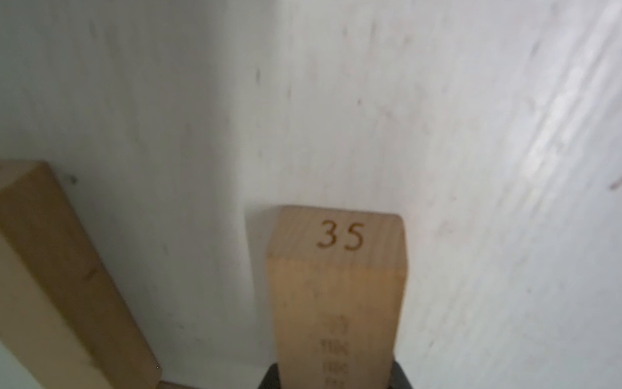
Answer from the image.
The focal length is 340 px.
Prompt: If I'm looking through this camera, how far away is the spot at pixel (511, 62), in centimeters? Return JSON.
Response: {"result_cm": 4.7}

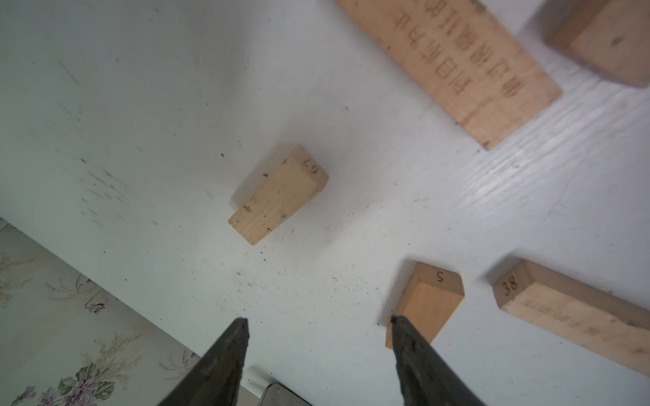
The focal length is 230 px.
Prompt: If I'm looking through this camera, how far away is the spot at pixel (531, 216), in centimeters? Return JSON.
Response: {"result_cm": 10.2}

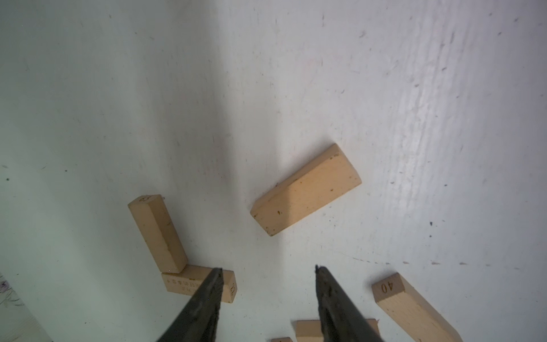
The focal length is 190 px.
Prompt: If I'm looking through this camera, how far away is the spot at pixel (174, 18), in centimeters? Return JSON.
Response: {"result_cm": 11.4}

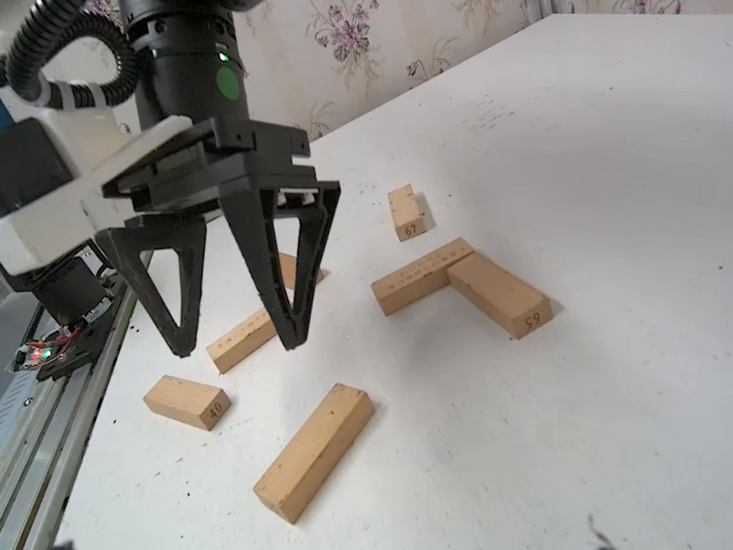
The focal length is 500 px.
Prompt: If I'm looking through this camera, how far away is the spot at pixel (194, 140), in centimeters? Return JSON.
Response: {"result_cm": 21.6}

